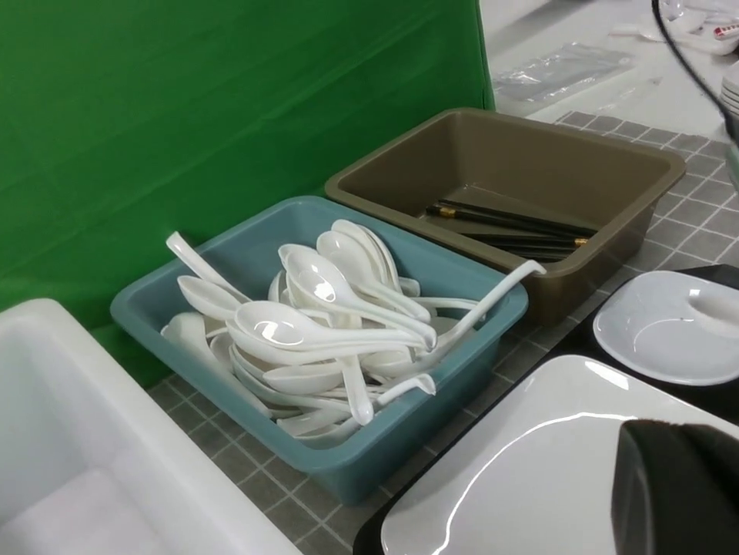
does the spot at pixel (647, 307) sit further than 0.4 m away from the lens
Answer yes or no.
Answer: yes
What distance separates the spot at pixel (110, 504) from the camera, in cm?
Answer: 54.8 cm
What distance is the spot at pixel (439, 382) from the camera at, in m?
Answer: 0.465 m
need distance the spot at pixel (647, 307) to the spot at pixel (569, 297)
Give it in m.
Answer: 0.070 m
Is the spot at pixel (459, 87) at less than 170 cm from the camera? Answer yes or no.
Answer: yes
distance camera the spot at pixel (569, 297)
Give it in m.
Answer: 0.590 m
